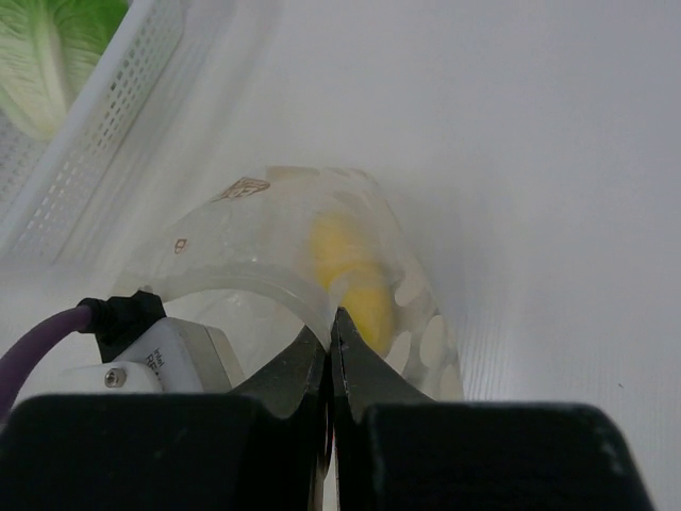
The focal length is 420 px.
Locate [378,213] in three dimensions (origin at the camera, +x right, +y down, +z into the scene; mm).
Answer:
(34, -41, 373)

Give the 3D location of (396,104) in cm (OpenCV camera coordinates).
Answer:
(5.4, -14.8, 39.9)

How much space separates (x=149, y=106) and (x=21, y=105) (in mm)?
106

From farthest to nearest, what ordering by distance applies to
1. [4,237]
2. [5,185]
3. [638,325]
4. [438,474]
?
[5,185] → [638,325] → [4,237] → [438,474]

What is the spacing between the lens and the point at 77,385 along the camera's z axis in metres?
0.119

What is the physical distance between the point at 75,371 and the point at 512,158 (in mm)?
376

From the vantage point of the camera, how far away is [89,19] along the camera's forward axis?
346 millimetres

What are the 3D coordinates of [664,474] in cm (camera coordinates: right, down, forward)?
(26.0, 17.2, 33.1)

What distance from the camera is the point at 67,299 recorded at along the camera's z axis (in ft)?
1.238

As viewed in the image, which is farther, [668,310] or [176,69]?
[176,69]

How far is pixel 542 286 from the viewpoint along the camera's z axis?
0.362 meters

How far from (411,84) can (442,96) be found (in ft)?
0.105

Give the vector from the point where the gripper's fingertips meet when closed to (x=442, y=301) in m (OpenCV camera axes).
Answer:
(0.092, 0.017, 0.214)

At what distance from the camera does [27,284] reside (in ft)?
1.245

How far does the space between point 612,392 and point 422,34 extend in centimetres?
37.1

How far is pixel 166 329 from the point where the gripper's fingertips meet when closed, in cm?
5.5

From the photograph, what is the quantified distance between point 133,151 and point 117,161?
0.018 m

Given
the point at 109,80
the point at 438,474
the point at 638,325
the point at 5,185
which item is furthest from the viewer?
the point at 5,185

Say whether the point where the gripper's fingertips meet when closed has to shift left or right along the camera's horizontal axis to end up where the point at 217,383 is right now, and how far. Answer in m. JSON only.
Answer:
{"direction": "left", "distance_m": 0.032}

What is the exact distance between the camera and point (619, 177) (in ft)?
1.235

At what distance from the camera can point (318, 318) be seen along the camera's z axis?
0.432 feet

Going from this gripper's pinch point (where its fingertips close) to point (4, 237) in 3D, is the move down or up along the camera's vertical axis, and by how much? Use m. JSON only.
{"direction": "up", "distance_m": 0.035}

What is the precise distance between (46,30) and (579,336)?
500 mm

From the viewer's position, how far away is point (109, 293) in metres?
0.373

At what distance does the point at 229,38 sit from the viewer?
1.380ft

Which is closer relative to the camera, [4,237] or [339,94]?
[4,237]

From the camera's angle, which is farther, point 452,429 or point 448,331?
point 448,331
